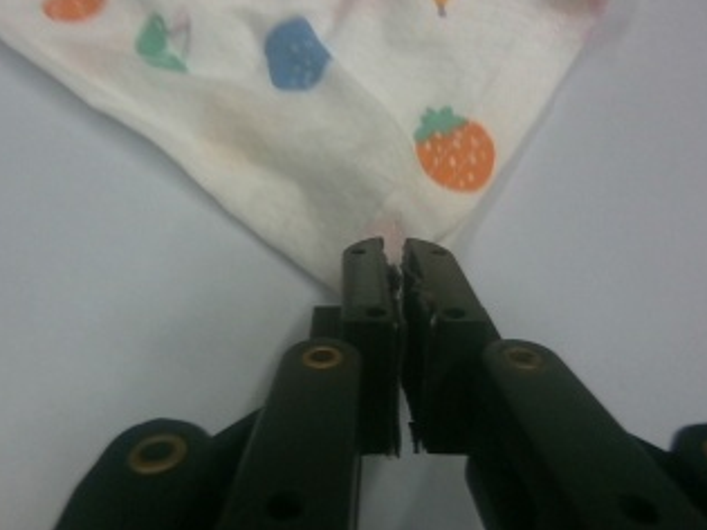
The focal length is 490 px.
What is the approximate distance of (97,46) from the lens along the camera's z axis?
6.67 inches

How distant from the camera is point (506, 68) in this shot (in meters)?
0.160

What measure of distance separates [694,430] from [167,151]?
142mm

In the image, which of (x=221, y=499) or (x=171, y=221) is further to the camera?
(x=171, y=221)

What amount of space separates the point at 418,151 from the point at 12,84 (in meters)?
0.140

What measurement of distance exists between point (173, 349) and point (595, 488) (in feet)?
0.328

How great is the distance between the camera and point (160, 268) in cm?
13.1

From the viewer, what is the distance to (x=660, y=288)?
0.126 meters

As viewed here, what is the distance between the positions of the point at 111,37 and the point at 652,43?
0.616ft

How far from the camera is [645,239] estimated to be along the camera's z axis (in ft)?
0.434

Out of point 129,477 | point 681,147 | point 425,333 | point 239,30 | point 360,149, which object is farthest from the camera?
point 239,30

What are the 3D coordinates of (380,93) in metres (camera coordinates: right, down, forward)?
(0.008, -0.054, 0.153)

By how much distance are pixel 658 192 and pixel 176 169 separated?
14.0 centimetres

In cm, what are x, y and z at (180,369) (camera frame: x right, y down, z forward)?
(-4.3, 2.6, 11.9)

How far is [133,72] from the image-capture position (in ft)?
0.535

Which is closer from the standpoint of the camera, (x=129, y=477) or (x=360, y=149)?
(x=129, y=477)

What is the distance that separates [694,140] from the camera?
147 millimetres

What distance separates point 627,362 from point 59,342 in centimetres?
14.1

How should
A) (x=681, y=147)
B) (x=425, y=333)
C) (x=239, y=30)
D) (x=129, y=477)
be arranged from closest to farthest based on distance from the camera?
(x=129, y=477), (x=425, y=333), (x=681, y=147), (x=239, y=30)

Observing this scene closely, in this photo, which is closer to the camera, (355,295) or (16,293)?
(355,295)

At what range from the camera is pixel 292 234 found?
0.417 feet

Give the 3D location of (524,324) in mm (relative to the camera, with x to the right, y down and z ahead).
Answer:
(43, 15, 122)

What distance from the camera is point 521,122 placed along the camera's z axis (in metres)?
0.151
